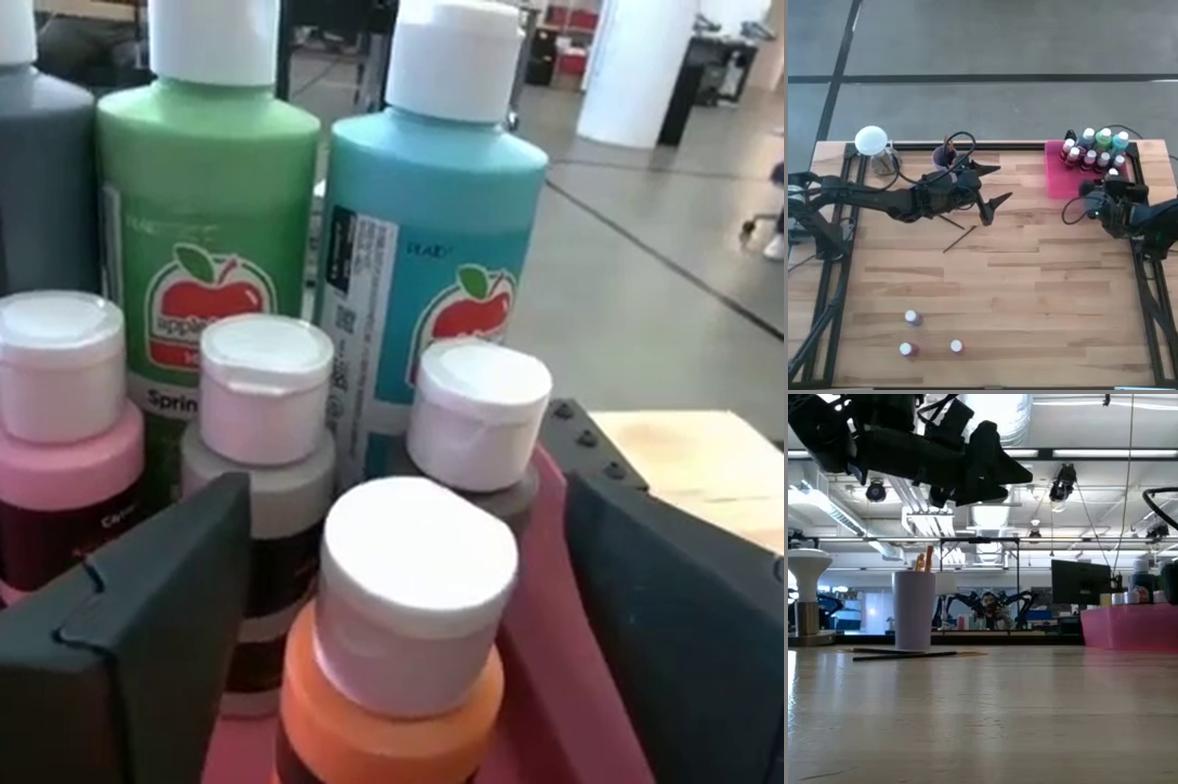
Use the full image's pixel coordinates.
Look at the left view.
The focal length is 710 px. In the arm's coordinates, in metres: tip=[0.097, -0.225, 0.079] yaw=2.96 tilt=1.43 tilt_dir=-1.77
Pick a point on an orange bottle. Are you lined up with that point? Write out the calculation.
Orange bottle: at (395, 632)
Where the gripper would land if lowered straight down: (426, 504)
Offset right in the image ~ -0.006 m
Offset up in the image ~ -0.025 m
Image right, in the arm's axes = (cos(yaw), sin(yaw)) = (cos(2.96), sin(2.96)) = (-0.984, 0.181)
Image up, in the arm's axes = (-sin(yaw), cos(yaw)) = (-0.181, -0.984)
Move = offset right * image right + offset up * image up = -0.006 * (-0.984, 0.181) + (-0.025) * (-0.181, -0.984) = (0.010, 0.024) m
Goal = tip + move = (0.097, -0.225) + (0.010, 0.024) = (0.107, -0.201) m
Length of the move = sqrt(0.010**2 + 0.024**2) = 0.026 m
Lined up (within 0.02 m)? 0.026 >= 0.02, so no
